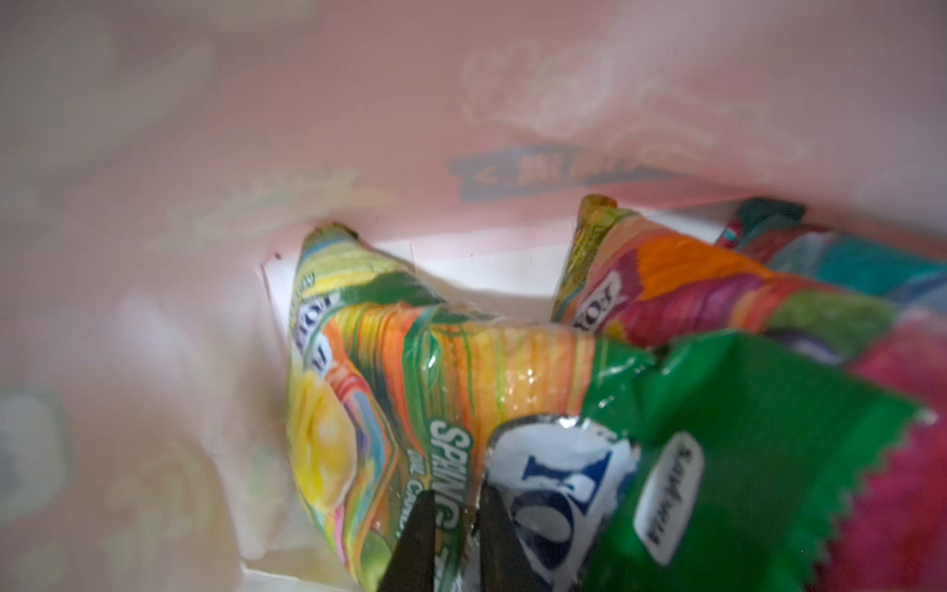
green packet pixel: (440, 390)
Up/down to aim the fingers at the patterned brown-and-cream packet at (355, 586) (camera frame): Patterned brown-and-cream packet not visible.
